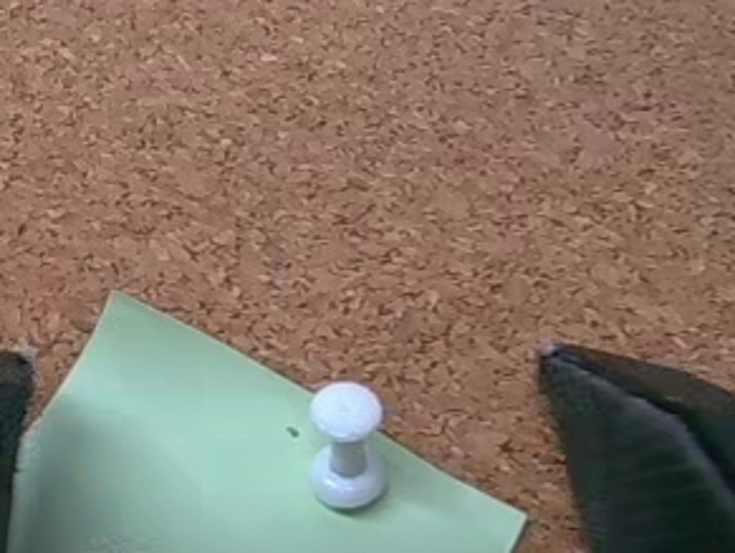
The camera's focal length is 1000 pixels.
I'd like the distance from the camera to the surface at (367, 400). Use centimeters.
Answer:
Approximately 9.7 cm.
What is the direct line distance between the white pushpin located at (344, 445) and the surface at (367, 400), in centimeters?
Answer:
Approximately 0.5 cm.
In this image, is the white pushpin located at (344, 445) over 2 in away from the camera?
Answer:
Yes.
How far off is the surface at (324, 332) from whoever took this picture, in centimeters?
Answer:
Approximately 11.8 cm.
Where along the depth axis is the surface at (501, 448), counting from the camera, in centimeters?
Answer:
Approximately 11.1 cm.
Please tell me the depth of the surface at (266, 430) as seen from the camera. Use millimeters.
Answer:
Approximately 108 mm.
